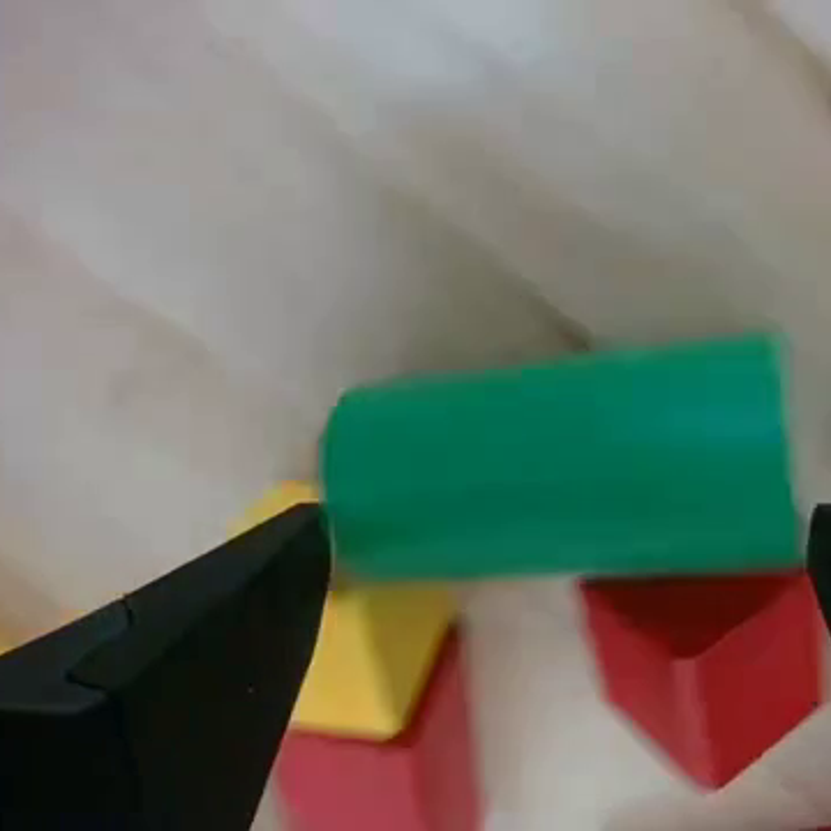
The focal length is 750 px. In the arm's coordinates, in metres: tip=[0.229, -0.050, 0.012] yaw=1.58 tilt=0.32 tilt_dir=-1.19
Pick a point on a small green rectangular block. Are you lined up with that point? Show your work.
Small green rectangular block: pixel (559, 455)
Where the gripper would land: (587, 541)
Offset right in the image: about -0.003 m
Offset up in the image: about 0.018 m
Image right, in the arm's axes = (cos(yaw), sin(yaw)) = (cos(1.58), sin(1.58)) = (-0.009, 1.000)
Image up, in the arm's axes = (-sin(yaw), cos(yaw)) = (-1.000, -0.009)
Move = offset right * image right + offset up * image up = -0.003 * (-0.009, 1.000) + 0.018 * (-1.000, -0.009) = (-0.018, -0.003) m
Goal = tip + move = (0.229, -0.050) + (-0.018, -0.003) = (0.211, -0.053) m
Length of the move = sqrt((-0.018)^2 + (-0.003)^2) = 0.018 m
Lined up (within 0.02 m)? 0.018 < 0.02, so yes
